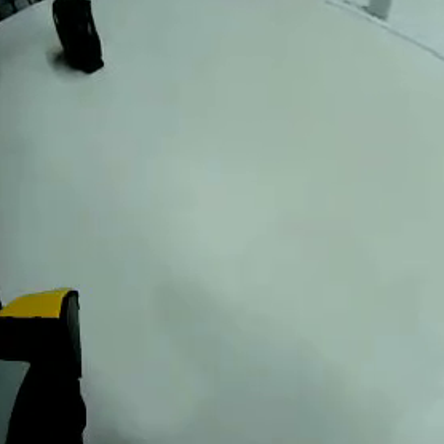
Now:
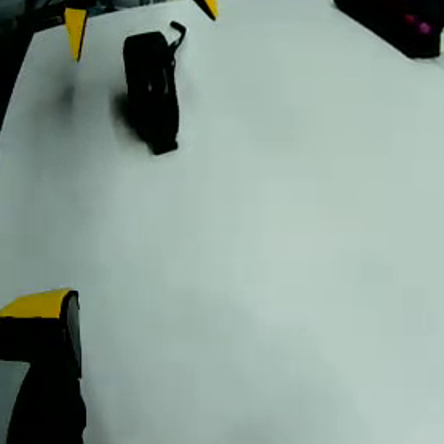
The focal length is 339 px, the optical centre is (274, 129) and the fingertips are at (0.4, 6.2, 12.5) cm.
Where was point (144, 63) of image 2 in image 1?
[70, 13]
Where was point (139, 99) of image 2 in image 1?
[71, 40]
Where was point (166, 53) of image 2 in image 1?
[85, 4]
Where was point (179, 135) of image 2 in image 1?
[103, 57]
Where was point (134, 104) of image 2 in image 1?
[68, 48]
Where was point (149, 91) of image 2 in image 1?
[79, 30]
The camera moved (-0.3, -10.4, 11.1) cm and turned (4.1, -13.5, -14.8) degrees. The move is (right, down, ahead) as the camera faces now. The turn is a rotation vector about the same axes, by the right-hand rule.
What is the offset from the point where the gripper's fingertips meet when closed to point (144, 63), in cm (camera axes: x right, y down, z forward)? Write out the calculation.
In image 1: (70, 13)
Lens distortion: too large to triangulate
Estimated depth: about 28.9 cm
Right of the camera: about -11.9 cm
Down from the camera: about -6.1 cm
Offset = (right, down, depth) - fingertips = (-11.9, -6.1, 28.9) - (0.4, 6.2, 12.5) = (-12.3, -12.3, 16.4) cm
If I closed now, would that point be between the fingertips? no
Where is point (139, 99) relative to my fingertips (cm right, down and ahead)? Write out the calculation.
In image 1: (71, 40)
Lens distortion: too large to triangulate
Estimated depth: about 29.5 cm
Right of the camera: about -12.5 cm
Down from the camera: about -2.7 cm
Offset = (right, down, depth) - fingertips = (-12.5, -2.7, 29.5) - (0.4, 6.2, 12.5) = (-12.9, -8.9, 17.0) cm
If I closed now, would that point be between the fingertips? no
